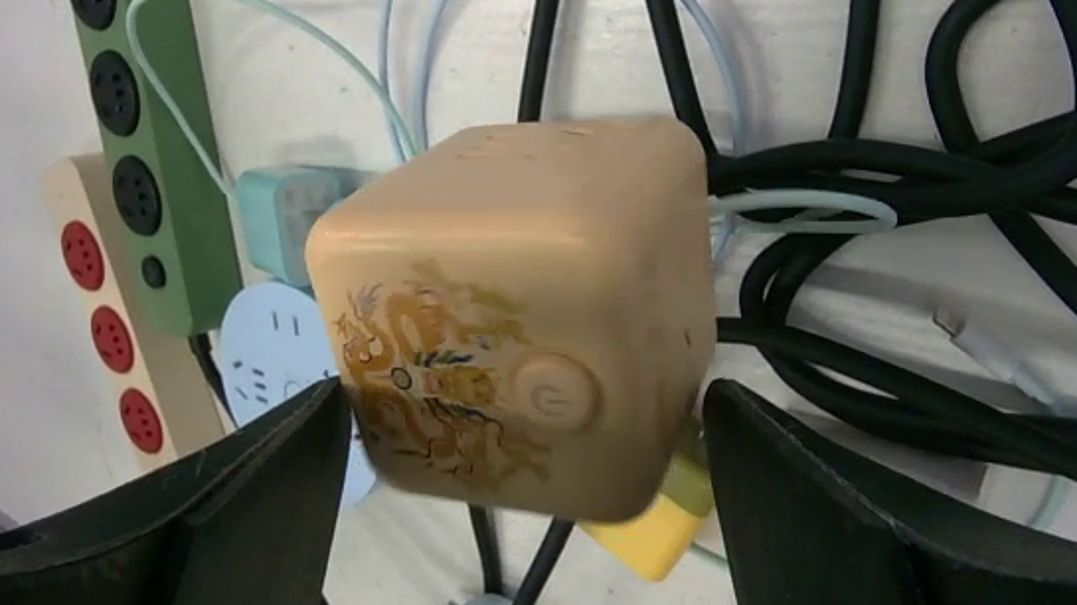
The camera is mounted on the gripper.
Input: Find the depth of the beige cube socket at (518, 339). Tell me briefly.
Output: The depth of the beige cube socket at (518, 339) is 12.0 cm.
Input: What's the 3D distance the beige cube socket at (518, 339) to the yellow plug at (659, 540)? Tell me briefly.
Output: From the beige cube socket at (518, 339) to the yellow plug at (659, 540) it is 13.5 cm.
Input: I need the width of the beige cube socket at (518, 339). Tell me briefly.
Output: The real width of the beige cube socket at (518, 339) is roughly 7.3 cm.
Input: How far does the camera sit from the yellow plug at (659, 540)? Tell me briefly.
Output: The yellow plug at (659, 540) sits 23.1 cm from the camera.
